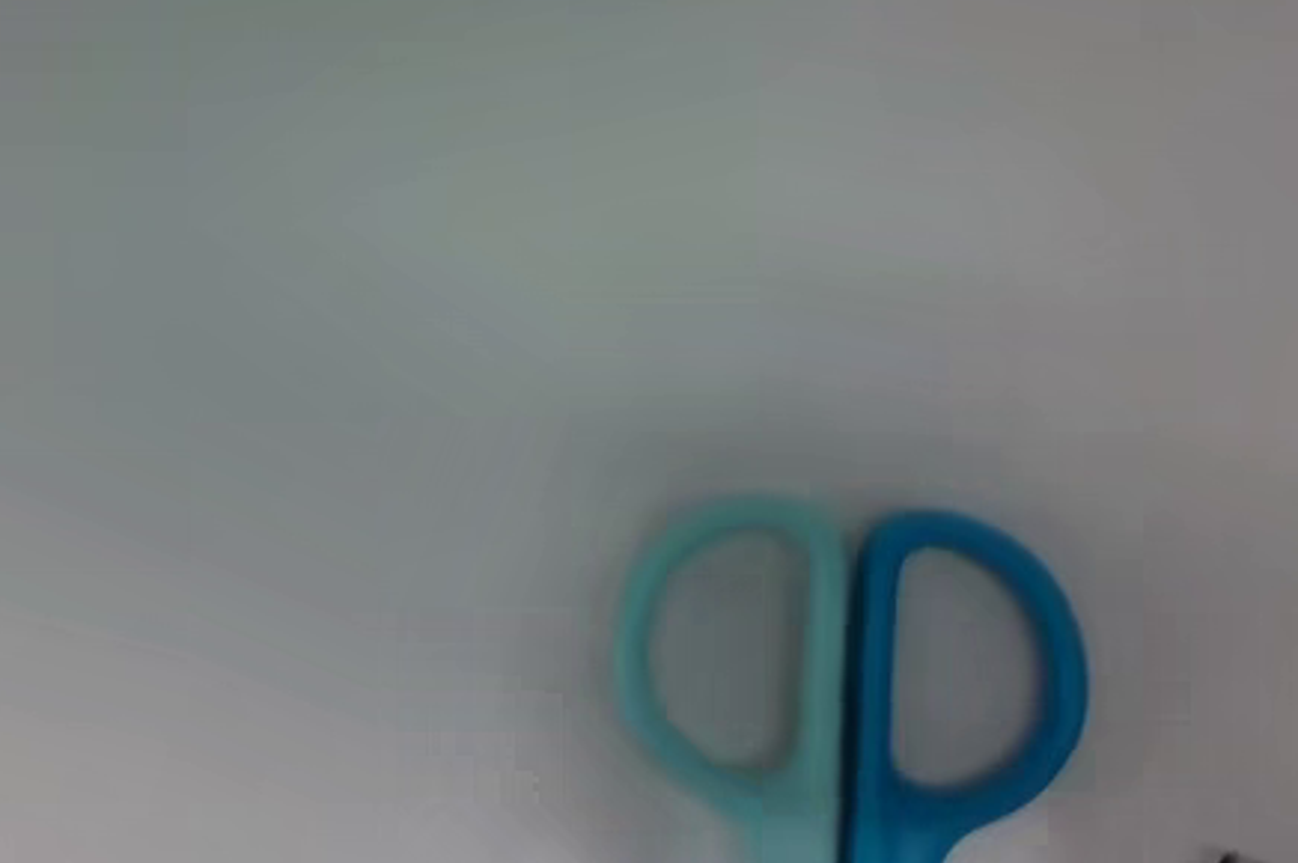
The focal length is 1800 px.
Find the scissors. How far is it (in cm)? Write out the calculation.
Position in the image: (829, 819)
Endpoints: (617, 694), (1085, 694)
Size in the image = 1085 - 617 = 468 px
Real size ≈ 5.1 cm
Distance = focal length * real size / size in the image = 1800 * 5.1 / 468 = 19.6 cm
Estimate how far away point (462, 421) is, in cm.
21.5
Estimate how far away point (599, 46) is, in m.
0.223
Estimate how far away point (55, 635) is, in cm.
21.4
